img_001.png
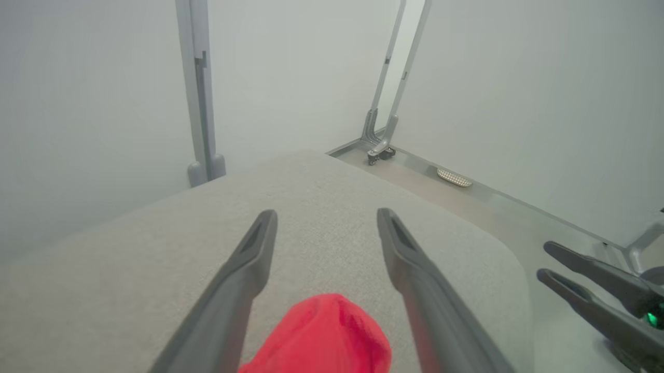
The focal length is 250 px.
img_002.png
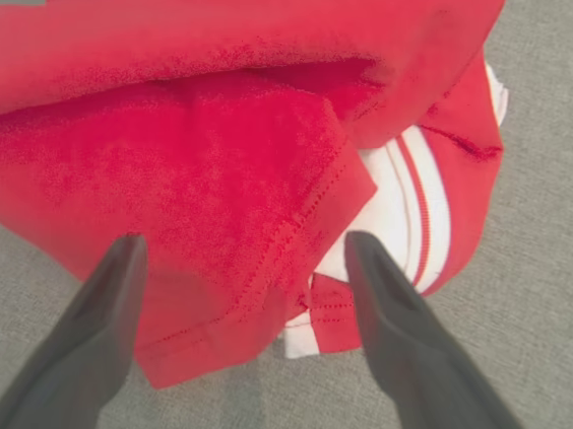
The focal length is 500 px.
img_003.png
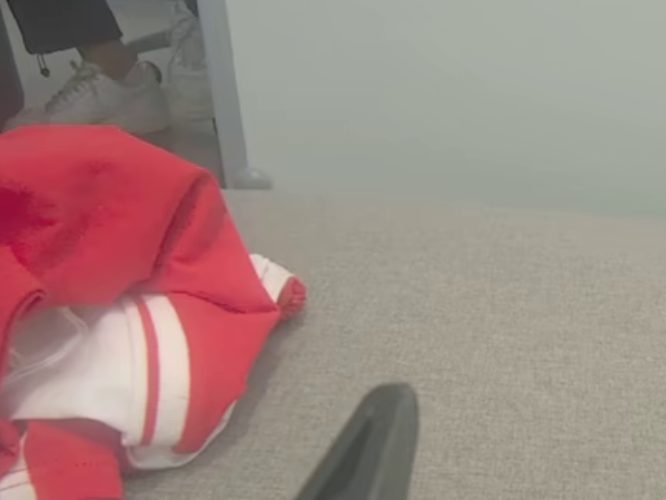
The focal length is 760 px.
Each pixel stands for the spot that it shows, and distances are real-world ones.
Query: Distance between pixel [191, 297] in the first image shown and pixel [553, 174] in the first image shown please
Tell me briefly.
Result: Best guess: 46.3 inches.
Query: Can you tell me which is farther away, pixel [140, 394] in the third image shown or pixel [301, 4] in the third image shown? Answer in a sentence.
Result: The farther one is pixel [301, 4] in the third image shown.
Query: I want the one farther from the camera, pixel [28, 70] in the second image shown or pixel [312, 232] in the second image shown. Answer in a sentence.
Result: Pixel [312, 232] in the second image shown is farther.
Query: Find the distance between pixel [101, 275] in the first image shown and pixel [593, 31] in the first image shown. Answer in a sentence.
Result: That's roughly 49.2 inches.
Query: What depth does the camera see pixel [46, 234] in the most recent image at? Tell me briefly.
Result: 12.0 inches, roughly.
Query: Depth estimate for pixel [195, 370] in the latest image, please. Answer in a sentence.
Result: I'd say 11.5 inches.
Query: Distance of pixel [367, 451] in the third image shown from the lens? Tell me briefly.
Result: Depth: 3.5 inches.
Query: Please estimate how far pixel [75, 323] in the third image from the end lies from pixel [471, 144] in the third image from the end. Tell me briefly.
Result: roughly 47.0 inches
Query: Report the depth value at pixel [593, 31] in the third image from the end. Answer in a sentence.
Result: It's roughly 27.7 inches from the lens.
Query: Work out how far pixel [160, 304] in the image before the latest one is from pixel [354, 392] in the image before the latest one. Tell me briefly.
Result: Around 3.6 inches, point to point.
